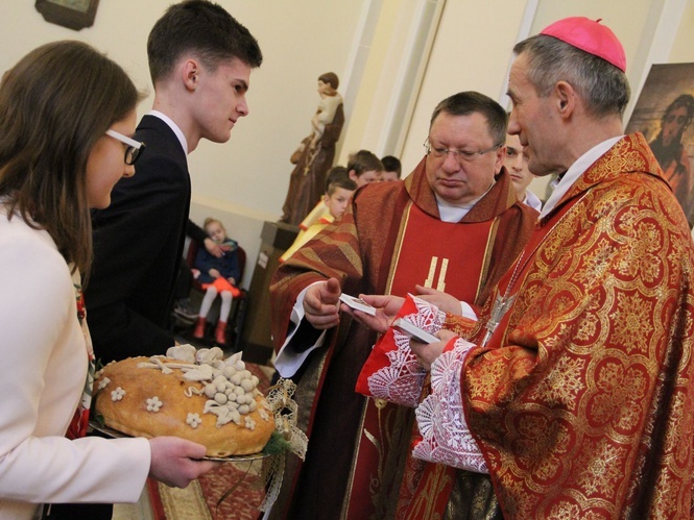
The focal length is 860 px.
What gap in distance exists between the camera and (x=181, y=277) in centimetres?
967

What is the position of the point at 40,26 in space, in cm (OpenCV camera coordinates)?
(-416, -317, 1165)

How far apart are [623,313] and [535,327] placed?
199 mm

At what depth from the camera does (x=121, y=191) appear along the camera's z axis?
90.5 inches

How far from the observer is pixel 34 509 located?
1698mm

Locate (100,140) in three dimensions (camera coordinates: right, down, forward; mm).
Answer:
(-475, -231, 1658)

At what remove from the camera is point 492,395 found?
2.03 m

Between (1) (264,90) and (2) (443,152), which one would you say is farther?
(1) (264,90)

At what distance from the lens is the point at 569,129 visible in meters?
2.33

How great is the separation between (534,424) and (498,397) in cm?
10

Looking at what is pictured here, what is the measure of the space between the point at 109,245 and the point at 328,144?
30.4ft

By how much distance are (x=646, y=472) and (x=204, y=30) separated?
5.87 feet

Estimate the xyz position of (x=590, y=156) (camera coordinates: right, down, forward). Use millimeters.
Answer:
(648, -275, 2300)

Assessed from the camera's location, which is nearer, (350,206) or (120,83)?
(120,83)

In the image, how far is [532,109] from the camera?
7.75 ft

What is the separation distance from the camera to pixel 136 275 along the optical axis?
2.33 meters

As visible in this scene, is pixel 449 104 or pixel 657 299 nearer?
pixel 657 299

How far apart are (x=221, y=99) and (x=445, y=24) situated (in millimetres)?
5983

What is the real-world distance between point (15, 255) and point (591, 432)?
1269mm

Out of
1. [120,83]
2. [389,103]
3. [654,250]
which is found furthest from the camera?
[389,103]

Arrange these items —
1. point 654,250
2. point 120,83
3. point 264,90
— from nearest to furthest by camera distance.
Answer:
point 120,83 → point 654,250 → point 264,90

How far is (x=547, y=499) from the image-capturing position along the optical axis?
6.42ft

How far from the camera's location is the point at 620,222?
2.06 meters
